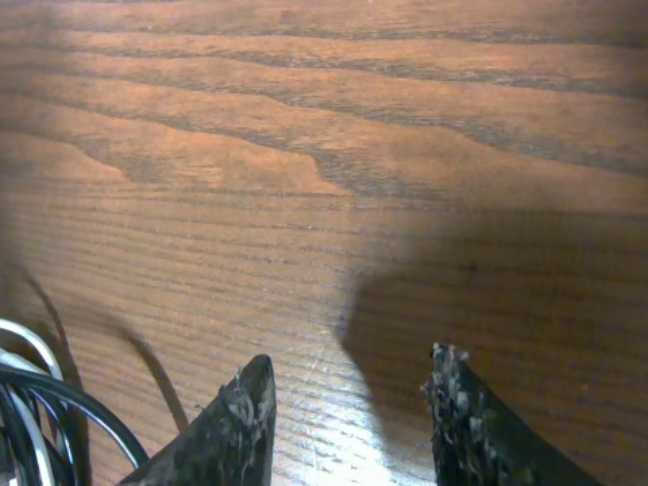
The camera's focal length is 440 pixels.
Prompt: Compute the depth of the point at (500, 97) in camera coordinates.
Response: Maybe 11.3 cm.

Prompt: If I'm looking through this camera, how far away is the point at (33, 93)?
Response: It's about 19.6 cm away.

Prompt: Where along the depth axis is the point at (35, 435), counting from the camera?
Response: Approximately 15.7 cm.

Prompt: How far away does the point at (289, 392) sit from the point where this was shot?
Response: Approximately 12.8 cm.

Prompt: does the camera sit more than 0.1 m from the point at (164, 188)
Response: Yes.

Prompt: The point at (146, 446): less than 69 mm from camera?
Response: No.

